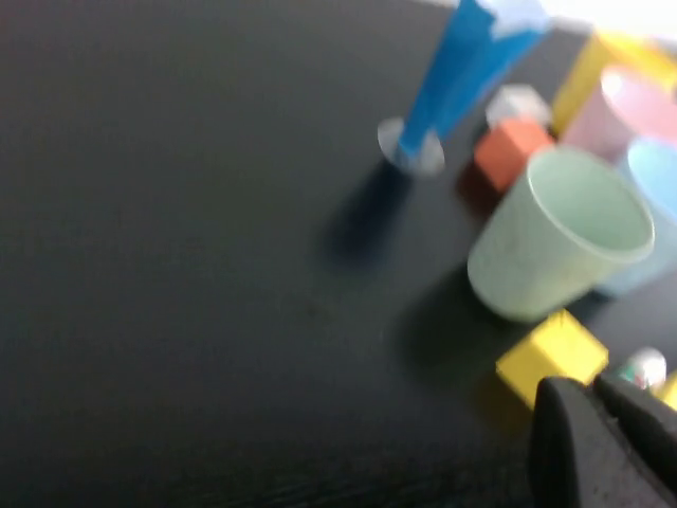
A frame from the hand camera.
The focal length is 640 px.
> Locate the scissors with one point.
no scissors visible
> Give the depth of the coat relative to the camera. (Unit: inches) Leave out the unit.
no coat in view
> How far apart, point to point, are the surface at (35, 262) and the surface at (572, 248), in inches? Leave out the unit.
10.2
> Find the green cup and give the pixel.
(554, 248)
